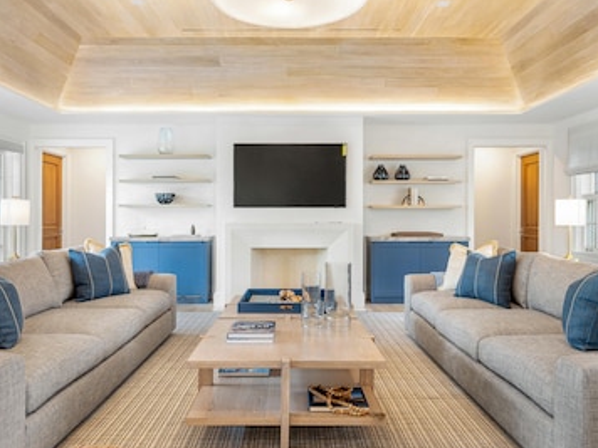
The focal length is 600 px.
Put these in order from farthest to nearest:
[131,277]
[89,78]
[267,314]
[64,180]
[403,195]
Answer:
[64,180]
[403,195]
[89,78]
[131,277]
[267,314]

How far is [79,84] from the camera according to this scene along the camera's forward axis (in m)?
6.53

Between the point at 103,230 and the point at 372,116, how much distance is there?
5.02m

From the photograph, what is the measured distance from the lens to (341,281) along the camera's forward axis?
723cm

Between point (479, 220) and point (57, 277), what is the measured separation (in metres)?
6.80

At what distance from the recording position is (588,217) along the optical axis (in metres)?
6.89

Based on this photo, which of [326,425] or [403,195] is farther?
[403,195]

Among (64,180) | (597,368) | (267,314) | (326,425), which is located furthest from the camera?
(64,180)

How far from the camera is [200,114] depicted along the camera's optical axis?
691 centimetres

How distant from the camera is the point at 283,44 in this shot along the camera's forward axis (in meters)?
6.02

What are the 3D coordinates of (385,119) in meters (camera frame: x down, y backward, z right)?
(-1.26, -7.20, 1.04)

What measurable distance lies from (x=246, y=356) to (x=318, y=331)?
72 cm

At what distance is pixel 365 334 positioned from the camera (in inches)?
136

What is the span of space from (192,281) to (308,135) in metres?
2.22

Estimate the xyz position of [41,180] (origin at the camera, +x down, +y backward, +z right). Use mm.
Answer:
(-556, -7512, -3258)

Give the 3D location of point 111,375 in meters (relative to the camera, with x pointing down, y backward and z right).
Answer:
(0.91, -3.65, -1.14)

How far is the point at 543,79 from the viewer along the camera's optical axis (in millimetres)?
5915

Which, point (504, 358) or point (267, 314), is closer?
point (504, 358)

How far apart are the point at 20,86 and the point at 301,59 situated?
2791 mm

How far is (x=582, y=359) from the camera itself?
94.1 inches

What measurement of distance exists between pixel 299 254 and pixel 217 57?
255 centimetres

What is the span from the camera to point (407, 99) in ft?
22.0

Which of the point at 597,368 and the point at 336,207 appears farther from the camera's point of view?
the point at 336,207
